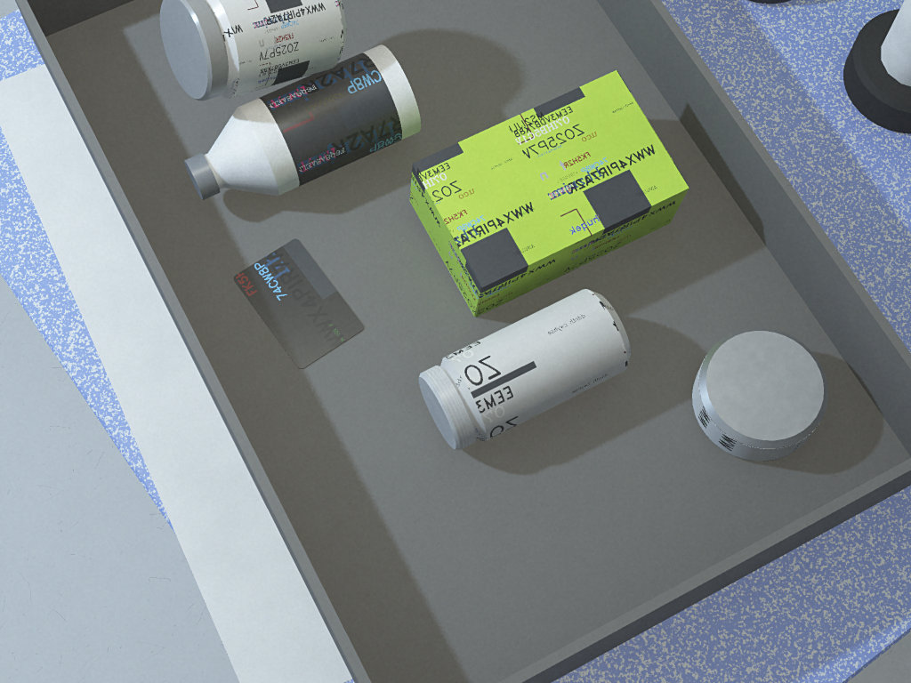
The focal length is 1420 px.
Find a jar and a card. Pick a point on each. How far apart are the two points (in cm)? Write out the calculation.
Jar: pixel (249, 43), depth ≈ 91.8 cm
Card: pixel (298, 303), depth ≈ 98.5 cm
Difference in the image plane ≈ 16.8 cm
Depth difference = 98.5 − 91.8 = 6.7 cm
Distance = √(difference in the image plane² + depth difference²) = √(16.8² + 6.7²) = 18.1 cm
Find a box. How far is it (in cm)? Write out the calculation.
Location: (545, 192)
Edge pixels: (434, 245), (657, 136)
Span in pixels = √((657 − 434)² + (245 − 136)²) = 248 px
Physical span ≈ 16.9 cm
Depth = focal length × physical span / span in pixels = 1420 × 16.9 / 248 = 96.8 cm
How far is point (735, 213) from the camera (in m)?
1.02
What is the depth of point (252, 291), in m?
0.99
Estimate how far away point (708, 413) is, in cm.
92.5
